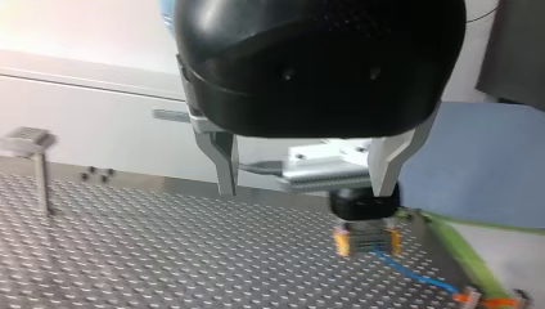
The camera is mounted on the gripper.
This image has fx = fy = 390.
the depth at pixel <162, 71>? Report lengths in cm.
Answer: 126.7 centimetres or so.
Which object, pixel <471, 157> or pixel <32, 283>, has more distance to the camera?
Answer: Pixel <471, 157> is the farther one.
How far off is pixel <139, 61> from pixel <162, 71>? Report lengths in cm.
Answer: Best guess: 7.6 centimetres.
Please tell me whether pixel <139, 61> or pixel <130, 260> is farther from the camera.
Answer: That would be pixel <139, 61>.
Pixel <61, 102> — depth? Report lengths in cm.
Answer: I'd estimate 104.9 centimetres.
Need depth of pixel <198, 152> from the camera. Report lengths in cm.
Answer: I'd estimate 110.7 centimetres.
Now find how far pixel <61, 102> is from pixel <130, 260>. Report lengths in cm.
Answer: Just about 78.4 centimetres.
